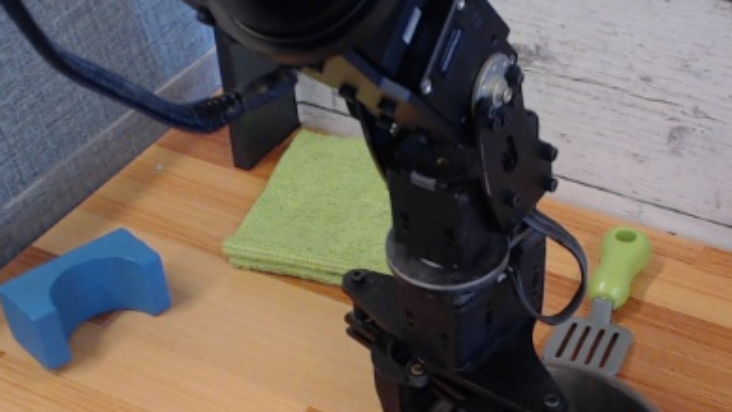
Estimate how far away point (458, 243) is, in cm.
34.7
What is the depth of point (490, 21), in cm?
29.6
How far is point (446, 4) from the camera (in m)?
0.28
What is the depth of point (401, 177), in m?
0.34
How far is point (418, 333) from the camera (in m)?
0.39
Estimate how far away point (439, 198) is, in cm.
33.7
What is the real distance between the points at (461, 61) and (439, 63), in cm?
1.1
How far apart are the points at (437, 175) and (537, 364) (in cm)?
8.4
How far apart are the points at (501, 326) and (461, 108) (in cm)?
10.8
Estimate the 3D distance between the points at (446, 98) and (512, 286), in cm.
10.5
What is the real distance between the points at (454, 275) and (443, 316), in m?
0.02
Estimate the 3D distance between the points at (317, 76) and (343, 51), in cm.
4.1
